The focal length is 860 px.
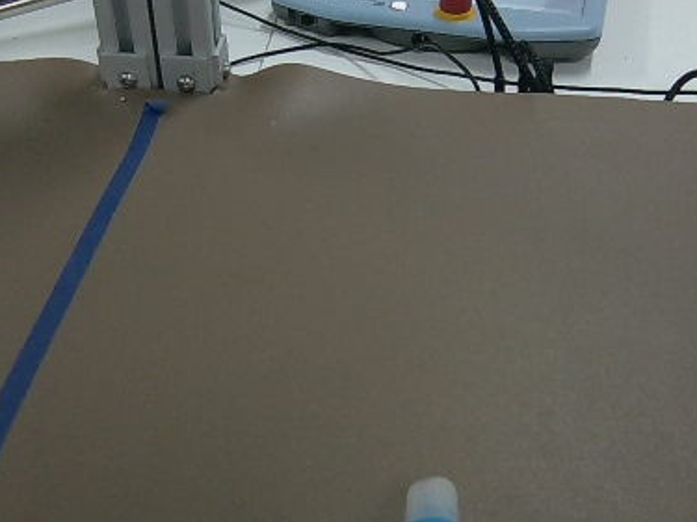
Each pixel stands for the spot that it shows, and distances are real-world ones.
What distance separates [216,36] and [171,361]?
217 millimetres

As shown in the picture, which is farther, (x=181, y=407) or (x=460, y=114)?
(x=460, y=114)

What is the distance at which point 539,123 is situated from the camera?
0.471m

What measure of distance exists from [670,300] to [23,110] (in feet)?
1.146

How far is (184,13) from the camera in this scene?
17.85 inches

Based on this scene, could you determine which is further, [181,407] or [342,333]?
[342,333]

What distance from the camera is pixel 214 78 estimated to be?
0.478 meters

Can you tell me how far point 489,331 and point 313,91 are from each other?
0.652 feet

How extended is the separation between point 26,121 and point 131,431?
22.9cm

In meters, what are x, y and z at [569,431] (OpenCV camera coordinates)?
(0.080, 0.062, 0.312)

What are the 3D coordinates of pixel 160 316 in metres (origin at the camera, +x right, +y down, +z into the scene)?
(-0.077, 0.023, 0.354)

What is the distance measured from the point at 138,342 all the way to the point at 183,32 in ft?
0.642

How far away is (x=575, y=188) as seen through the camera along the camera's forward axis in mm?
426

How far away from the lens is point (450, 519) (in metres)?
0.258

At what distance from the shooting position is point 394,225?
402 mm

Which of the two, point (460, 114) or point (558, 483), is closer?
point (558, 483)

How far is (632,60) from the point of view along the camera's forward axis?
0.751 meters

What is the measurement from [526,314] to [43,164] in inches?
9.94

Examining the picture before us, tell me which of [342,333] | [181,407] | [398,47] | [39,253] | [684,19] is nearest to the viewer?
[181,407]

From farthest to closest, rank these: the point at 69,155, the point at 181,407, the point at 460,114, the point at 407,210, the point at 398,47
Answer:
the point at 398,47 > the point at 460,114 > the point at 69,155 > the point at 407,210 > the point at 181,407

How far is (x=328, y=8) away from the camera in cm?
75.8

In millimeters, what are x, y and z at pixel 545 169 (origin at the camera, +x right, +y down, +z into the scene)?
(101, -47, 437)

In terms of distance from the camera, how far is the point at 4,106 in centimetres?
47.7
